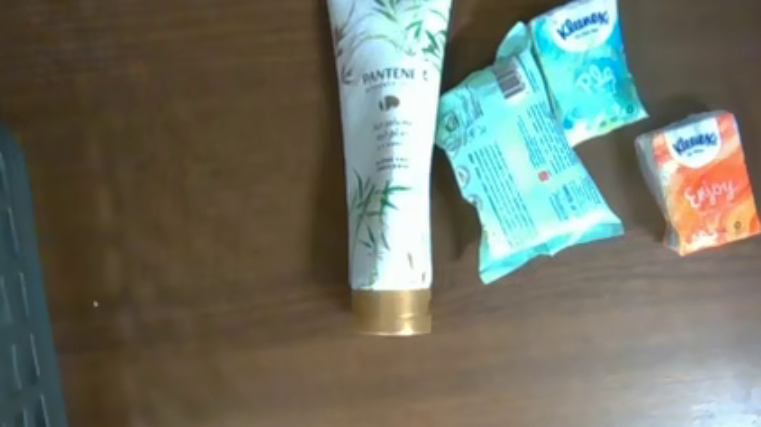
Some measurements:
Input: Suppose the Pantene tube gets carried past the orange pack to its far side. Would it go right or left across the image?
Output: right
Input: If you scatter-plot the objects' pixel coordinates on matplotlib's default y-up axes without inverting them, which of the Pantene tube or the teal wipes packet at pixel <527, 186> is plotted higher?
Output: the teal wipes packet
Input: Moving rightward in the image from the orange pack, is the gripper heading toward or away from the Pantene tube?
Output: away from
